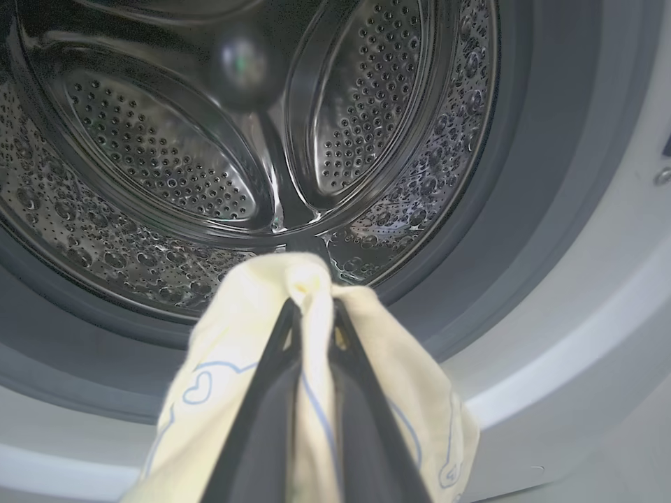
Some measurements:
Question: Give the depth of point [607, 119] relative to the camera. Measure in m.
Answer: 0.116 m

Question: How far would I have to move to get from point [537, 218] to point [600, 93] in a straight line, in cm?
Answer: 4.6 cm

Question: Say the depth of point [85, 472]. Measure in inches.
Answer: 6.9 in

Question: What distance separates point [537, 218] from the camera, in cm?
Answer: 13.9 cm

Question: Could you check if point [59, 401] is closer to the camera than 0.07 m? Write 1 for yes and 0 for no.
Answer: 0

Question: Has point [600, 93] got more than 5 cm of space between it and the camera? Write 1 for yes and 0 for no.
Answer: 1

